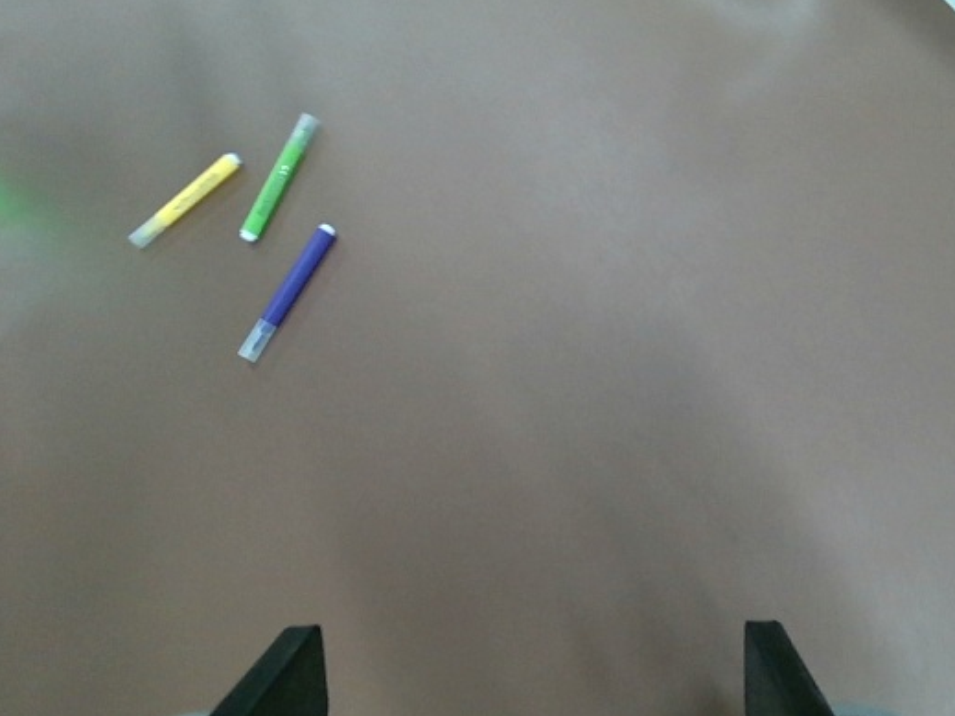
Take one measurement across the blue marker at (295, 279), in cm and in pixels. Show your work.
Real size ≈ 13.1 cm
Edges: (246, 358), (330, 226)
Size in pixels = √((330 - 246)² + (358 - 226)²) = 156 px
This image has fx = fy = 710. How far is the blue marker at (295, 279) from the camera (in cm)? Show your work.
Depth = focal length · real size / size in pixels = 710 · 13.1 / 156 = 59.6 cm
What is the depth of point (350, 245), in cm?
60.5
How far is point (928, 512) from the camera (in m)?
0.40
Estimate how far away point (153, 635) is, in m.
0.54
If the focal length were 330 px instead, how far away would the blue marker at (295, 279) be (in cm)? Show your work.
Depth = focal length · real size / size in pixels = 330 · 13.1 / 156 = 27.7 cm
